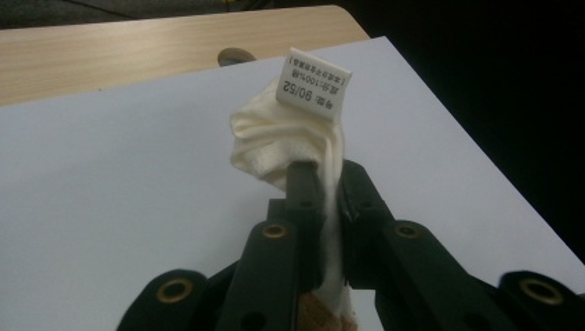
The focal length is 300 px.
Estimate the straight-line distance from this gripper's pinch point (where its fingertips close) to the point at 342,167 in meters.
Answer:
0.013

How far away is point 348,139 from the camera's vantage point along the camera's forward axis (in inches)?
13.04

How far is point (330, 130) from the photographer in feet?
0.348

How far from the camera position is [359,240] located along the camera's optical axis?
7.9 centimetres

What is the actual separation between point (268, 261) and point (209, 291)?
0.044 feet

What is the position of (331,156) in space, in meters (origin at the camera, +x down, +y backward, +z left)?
(-0.003, -0.102, -0.013)

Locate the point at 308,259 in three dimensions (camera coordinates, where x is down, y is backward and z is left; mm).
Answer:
(24, -77, -4)

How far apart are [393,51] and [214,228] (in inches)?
14.85

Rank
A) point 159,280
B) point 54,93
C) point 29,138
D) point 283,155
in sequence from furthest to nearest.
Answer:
point 54,93, point 29,138, point 283,155, point 159,280

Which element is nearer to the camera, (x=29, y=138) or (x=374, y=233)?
(x=374, y=233)

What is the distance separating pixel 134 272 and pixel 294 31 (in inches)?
14.32

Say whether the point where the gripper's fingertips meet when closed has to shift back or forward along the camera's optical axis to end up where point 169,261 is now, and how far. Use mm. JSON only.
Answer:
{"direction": "forward", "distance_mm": 99}

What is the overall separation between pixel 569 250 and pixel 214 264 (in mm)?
438

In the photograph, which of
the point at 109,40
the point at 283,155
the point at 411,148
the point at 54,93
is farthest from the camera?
the point at 411,148

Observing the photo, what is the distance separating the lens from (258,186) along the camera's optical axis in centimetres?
26.5

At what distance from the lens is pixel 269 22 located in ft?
1.360

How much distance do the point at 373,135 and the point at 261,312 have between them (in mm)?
321

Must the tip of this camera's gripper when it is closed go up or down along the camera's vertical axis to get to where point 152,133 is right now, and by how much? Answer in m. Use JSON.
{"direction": "up", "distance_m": 0.035}

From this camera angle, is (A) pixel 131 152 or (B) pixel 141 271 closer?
(B) pixel 141 271

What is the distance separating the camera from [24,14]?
1.026 m

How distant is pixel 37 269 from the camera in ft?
0.605

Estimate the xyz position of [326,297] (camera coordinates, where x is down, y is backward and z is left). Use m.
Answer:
(0.039, -0.088, -0.010)

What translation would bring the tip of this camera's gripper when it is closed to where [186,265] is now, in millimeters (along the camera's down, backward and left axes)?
(65, -102, 86)

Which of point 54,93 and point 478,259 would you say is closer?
point 54,93

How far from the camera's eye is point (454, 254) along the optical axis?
0.310m

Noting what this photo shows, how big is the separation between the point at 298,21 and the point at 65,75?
12.00 inches

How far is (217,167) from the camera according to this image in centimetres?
26.0
